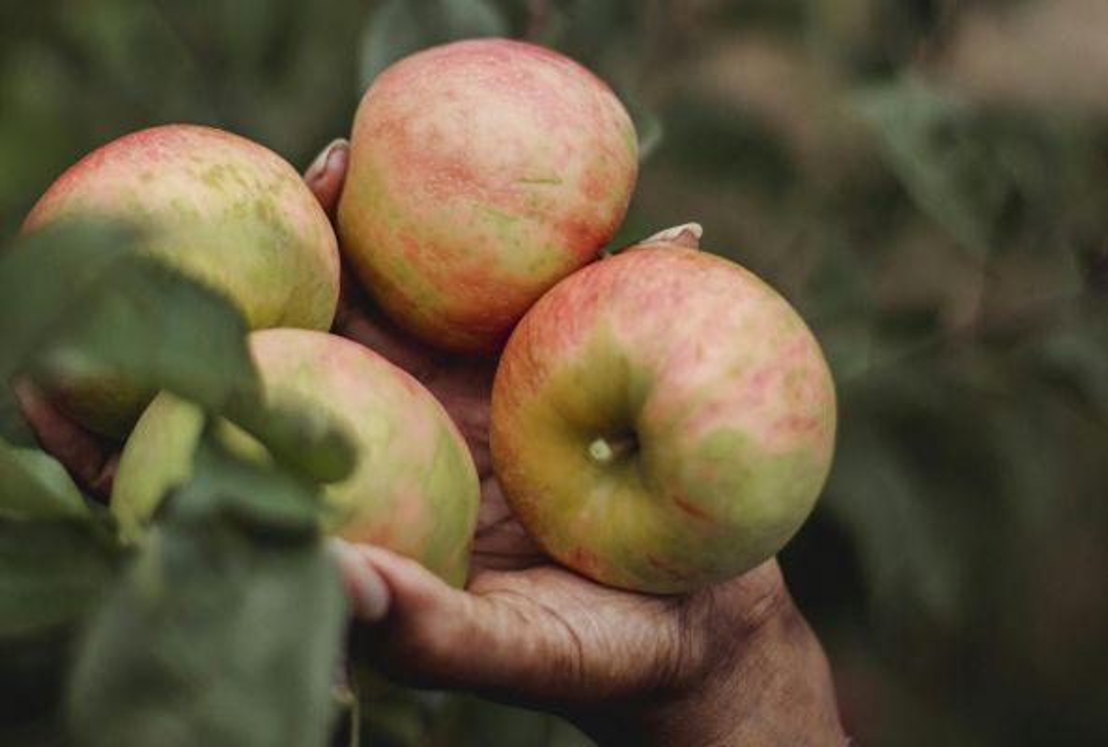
> What's the distance to the apple @ (382, 434) from the camera position? Use cm.
Maybe 38.7 centimetres.
> Estimate the actual length of the apple @ (382, 434). Use cm.
That's around 6.8 centimetres.
